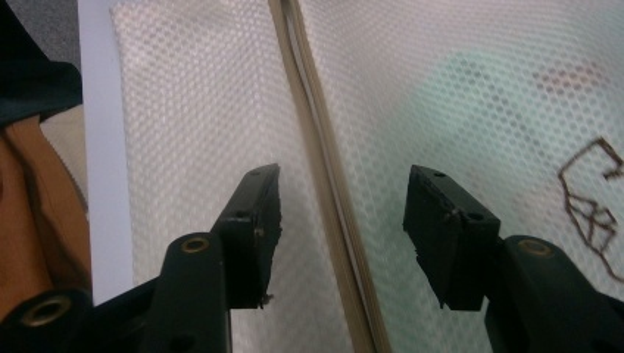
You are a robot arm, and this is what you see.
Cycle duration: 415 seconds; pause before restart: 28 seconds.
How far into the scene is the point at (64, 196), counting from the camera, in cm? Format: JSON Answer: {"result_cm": 19.7}
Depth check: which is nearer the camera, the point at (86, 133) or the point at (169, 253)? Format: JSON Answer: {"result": "point at (169, 253)"}
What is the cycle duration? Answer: 415 seconds
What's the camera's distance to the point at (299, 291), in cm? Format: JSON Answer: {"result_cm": 9.8}
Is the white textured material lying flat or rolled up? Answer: The white textured material is lying flat.
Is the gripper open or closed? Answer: The gripper is open.
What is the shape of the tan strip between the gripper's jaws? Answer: Long, narrow and nearly straight
